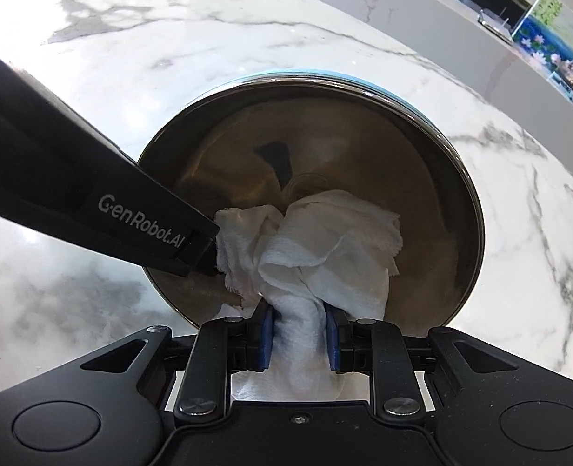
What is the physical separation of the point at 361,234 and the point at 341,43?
1.005ft

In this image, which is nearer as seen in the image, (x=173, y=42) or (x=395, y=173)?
(x=395, y=173)

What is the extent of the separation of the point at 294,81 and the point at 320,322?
0.08 meters

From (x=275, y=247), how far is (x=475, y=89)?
134.9 centimetres

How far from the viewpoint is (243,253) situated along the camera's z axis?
0.409 feet

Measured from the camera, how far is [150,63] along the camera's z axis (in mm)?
253

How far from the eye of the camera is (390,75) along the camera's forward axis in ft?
1.10

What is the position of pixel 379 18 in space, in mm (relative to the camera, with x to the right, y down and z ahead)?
(352, -827, 1128)

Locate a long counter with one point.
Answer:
(442,2)

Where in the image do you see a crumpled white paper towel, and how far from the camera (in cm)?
[326,245], 12.1 cm

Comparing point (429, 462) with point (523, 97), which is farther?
point (523, 97)

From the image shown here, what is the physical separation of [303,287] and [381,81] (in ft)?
0.92

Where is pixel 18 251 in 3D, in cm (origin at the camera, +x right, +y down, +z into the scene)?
(-15.1, 1.1, 15.3)

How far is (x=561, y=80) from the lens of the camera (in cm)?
92.4

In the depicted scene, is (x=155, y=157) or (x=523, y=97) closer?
(x=155, y=157)

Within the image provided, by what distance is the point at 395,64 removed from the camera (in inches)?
13.85

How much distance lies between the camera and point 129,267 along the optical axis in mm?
170

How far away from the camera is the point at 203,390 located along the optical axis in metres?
0.06

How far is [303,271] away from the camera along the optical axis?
0.12 meters
